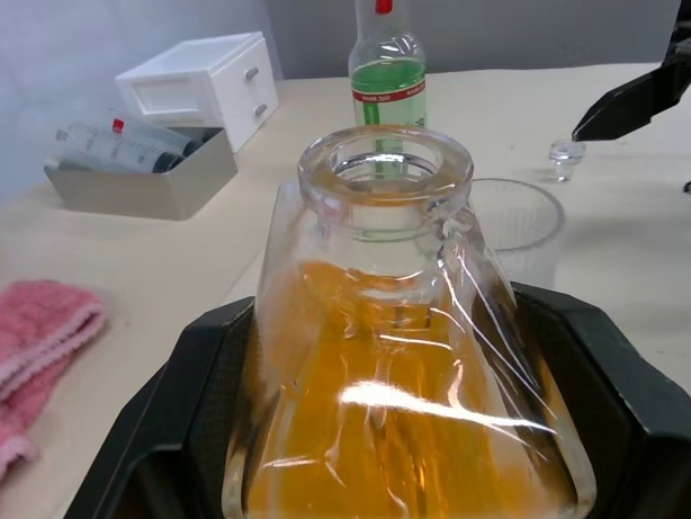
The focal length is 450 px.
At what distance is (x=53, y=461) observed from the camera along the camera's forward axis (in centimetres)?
25.2

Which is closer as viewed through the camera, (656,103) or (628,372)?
(628,372)

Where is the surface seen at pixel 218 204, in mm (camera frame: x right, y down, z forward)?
(-132, -58, 459)

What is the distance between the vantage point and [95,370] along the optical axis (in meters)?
0.303

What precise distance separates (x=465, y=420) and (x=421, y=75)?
13.37 inches

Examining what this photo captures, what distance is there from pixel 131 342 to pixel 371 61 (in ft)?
0.910

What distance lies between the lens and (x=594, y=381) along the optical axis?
0.063 m

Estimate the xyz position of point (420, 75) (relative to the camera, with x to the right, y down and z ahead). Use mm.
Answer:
(60, -148, 356)

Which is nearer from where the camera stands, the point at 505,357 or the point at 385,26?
the point at 505,357

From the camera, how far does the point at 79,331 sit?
309 mm

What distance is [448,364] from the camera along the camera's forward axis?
7.2 centimetres

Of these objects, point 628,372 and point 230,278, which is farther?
point 230,278

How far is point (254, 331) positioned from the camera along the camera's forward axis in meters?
0.079

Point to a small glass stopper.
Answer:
(562, 157)

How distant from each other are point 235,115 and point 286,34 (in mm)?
402

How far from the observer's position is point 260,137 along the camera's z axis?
1.894ft

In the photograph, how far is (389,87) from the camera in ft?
1.133

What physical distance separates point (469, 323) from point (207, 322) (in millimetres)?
45
